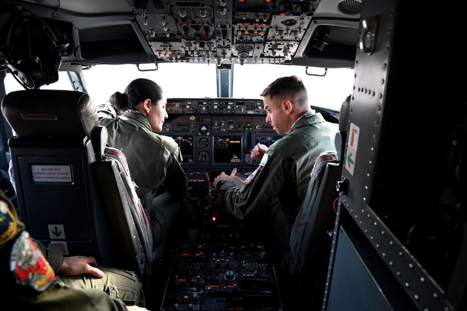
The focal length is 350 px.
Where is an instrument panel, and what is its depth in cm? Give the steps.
Location: (217, 131)
Edge pixels: (162, 127), (281, 135)
Size in pixels = sqrt((281 - 162)^2 + (135 - 127)^2) = 119 px
Physical size ≈ 91.2 cm
Distance from the camera = focal length * physical size / size in pixels = 350 * 91.2 / 119 = 268.2 cm
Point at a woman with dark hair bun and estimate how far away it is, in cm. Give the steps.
Location: (148, 150)
Edge pixels: (131, 82), (166, 234)
Size in pixels = sqrt((166 - 131)^2 + (234 - 82)^2) = 156 px
Physical size ≈ 78.9 cm
Distance from the camera = focal length * physical size / size in pixels = 350 * 78.9 / 156 = 177.0 cm
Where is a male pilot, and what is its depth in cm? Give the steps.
Location: (281, 161)
Edge pixels: (260, 221), (305, 88)
Size in pixels = sqrt((305 - 260)^2 + (221 - 88)^2) = 140 px
Physical size ≈ 70.6 cm
Distance from the camera = focal length * physical size / size in pixels = 350 * 70.6 / 140 = 176.5 cm
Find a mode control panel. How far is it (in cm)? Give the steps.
Location: (216, 106)
Edge pixels: (168, 105), (263, 107)
Size in pixels = sqrt((263 - 168)^2 + (107 - 105)^2) = 95 px
Physical size ≈ 71.3 cm
Distance from the camera = focal length * physical size / size in pixels = 350 * 71.3 / 95 = 262.7 cm
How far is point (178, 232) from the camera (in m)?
2.320
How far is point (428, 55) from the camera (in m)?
0.862
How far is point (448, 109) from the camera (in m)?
0.887
